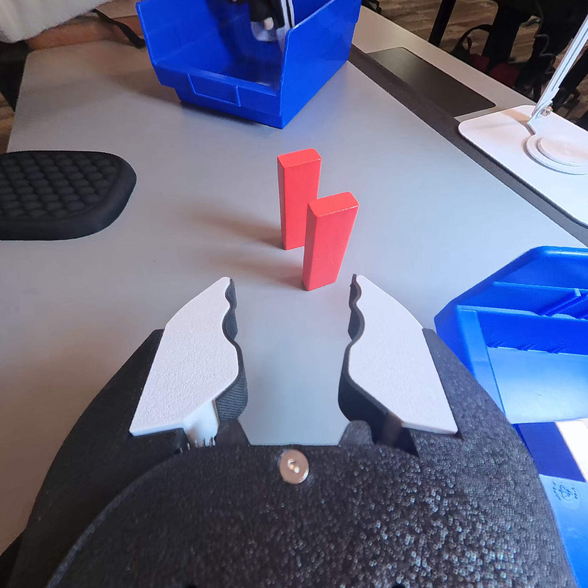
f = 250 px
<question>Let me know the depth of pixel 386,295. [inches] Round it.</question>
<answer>4 inches</answer>
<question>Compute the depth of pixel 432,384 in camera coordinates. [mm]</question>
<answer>71 millimeters</answer>
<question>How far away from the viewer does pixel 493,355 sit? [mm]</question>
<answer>197 millimeters</answer>
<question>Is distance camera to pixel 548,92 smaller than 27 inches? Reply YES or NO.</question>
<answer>YES</answer>
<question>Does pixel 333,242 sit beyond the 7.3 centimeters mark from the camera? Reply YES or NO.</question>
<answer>YES</answer>
